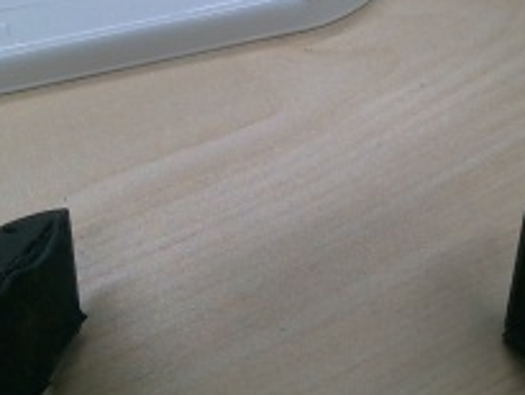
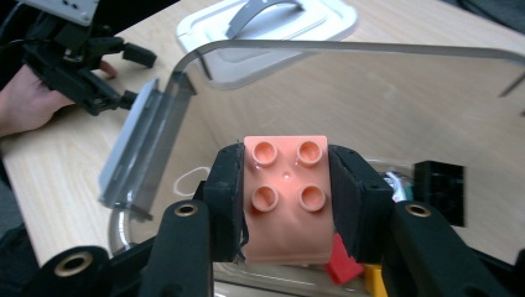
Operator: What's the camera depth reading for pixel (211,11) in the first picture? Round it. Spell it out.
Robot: thirteen centimetres
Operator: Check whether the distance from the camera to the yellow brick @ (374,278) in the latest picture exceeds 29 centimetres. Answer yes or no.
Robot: no
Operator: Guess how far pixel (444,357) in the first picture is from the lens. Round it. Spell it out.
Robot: ten centimetres
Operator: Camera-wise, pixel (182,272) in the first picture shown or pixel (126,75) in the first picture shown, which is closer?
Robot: pixel (182,272) in the first picture shown
